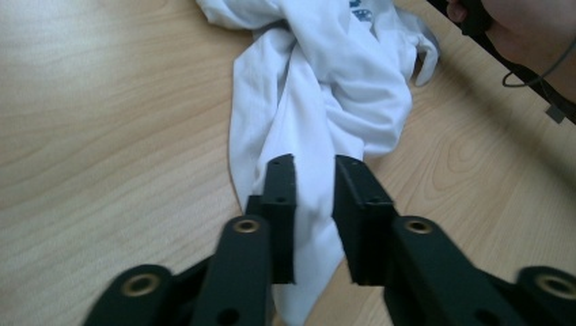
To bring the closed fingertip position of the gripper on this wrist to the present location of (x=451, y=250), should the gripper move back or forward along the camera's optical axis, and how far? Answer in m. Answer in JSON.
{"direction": "back", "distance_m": 0.052}

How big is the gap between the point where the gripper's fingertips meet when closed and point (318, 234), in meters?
0.027

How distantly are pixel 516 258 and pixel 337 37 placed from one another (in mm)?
191

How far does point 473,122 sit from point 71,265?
31.5 cm

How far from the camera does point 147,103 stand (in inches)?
6.20

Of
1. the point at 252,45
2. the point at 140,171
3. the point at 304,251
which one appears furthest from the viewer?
the point at 252,45

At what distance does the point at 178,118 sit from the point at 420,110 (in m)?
0.199

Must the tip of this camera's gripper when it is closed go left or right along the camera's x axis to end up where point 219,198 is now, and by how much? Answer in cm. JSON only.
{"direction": "left", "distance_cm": 4.3}

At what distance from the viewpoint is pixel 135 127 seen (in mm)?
148

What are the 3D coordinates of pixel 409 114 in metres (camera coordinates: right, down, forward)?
(0.101, -0.040, 0.245)

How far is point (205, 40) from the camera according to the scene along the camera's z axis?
203 millimetres

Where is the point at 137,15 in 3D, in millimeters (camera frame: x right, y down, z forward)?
(-99, -97, 192)

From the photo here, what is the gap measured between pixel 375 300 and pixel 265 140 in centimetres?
9.7

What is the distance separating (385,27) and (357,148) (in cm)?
14.3

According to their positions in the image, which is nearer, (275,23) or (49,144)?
(49,144)

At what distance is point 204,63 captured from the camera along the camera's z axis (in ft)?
0.625

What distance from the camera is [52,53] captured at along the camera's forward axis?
0.504 ft

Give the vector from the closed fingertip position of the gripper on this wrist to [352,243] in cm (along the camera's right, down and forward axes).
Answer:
(0.8, 1.5, -3.2)

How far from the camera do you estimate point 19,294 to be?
3.91 inches

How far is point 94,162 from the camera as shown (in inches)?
5.14

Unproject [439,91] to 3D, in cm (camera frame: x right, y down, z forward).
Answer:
(14.7, -7.0, 28.5)

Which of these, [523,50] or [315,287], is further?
[523,50]

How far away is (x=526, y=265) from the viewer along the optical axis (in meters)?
0.196

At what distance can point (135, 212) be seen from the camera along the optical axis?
12.6cm

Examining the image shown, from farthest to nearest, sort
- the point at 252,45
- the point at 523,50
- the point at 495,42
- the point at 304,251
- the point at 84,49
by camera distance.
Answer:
1. the point at 495,42
2. the point at 523,50
3. the point at 252,45
4. the point at 84,49
5. the point at 304,251

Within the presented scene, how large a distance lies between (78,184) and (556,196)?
353mm
